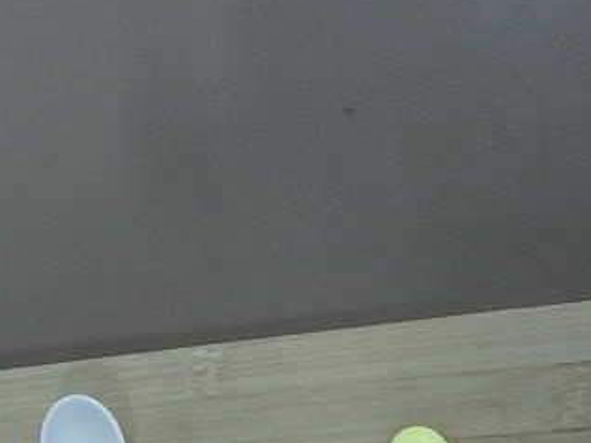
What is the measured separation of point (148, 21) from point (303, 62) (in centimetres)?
7.4

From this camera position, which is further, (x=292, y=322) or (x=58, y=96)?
(x=58, y=96)

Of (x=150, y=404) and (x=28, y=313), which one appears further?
(x=28, y=313)

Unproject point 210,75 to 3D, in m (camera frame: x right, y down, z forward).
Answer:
(-0.036, -0.062, 0.365)

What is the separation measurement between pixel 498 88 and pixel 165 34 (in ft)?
0.470

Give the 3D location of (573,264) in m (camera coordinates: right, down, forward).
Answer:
(0.102, 0.016, 0.320)

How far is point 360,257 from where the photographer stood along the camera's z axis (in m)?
0.341

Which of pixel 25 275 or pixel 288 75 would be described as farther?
pixel 25 275

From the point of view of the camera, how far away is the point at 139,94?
37.3cm

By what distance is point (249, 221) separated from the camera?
355mm

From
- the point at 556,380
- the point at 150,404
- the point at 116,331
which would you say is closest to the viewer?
the point at 556,380

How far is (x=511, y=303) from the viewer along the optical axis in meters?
0.325

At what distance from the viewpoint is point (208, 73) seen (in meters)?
0.365

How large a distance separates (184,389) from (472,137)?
149 millimetres

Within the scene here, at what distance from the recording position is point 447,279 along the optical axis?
1.087 ft

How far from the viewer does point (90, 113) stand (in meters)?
0.378

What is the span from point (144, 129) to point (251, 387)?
0.393ft

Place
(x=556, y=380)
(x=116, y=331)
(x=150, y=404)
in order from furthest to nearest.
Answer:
(x=116, y=331)
(x=150, y=404)
(x=556, y=380)

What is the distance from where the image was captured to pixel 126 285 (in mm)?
366

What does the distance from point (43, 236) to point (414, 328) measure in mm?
168

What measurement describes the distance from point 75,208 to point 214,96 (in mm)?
78

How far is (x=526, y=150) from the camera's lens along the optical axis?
32.8 cm

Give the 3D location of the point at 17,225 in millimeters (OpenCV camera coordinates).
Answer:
(-123, 2, 383)
